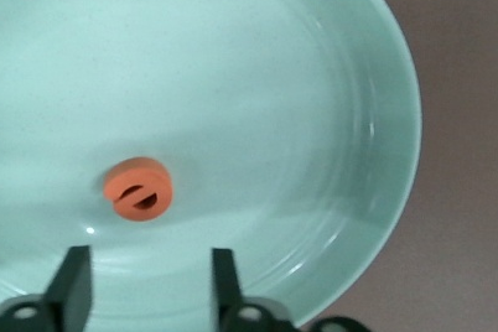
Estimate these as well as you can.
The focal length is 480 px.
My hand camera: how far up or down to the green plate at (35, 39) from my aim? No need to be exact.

Up by 8 cm.

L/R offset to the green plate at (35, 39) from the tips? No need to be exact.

Left by 4 cm.

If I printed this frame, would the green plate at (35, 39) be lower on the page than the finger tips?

No.

